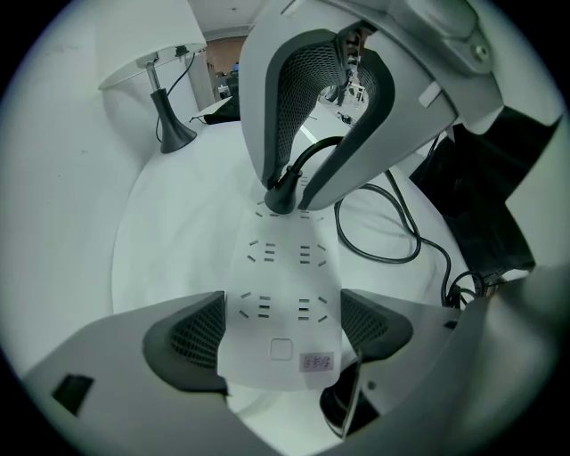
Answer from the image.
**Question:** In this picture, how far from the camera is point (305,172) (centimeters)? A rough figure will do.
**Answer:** 16 centimeters.

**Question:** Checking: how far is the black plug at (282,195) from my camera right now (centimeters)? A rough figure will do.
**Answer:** 11 centimeters.

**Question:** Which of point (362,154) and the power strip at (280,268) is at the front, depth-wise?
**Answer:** Point (362,154).

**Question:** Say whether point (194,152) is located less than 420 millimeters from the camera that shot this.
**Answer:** Yes.

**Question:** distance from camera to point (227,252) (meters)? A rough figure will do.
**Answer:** 0.13 meters.

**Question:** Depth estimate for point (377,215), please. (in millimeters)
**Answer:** 166 millimeters.

